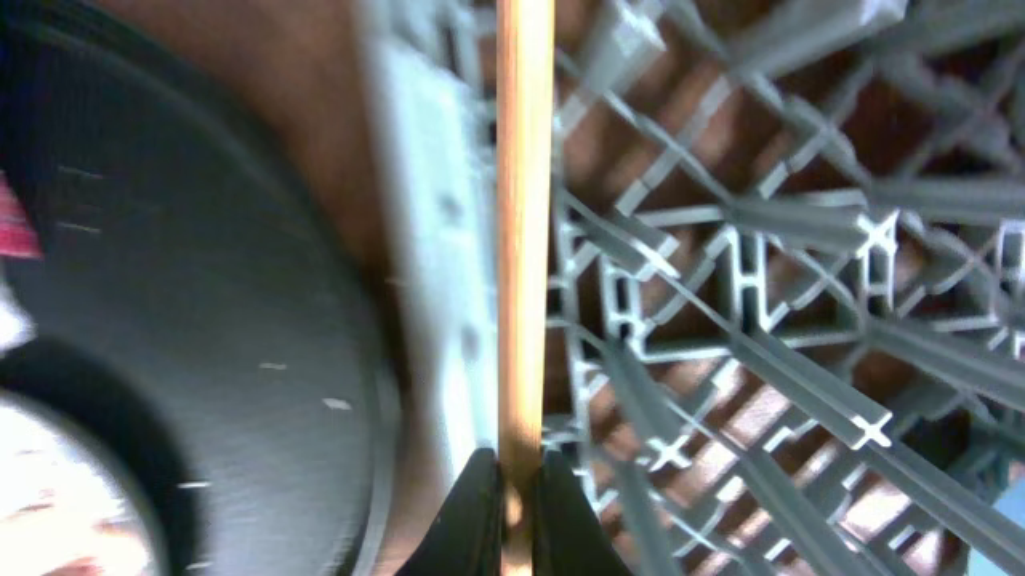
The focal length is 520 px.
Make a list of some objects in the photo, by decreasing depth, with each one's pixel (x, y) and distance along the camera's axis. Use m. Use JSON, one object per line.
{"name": "black round tray", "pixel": [194, 309], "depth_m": 0.229}
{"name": "gray plastic basket", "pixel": [815, 359], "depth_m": 0.212}

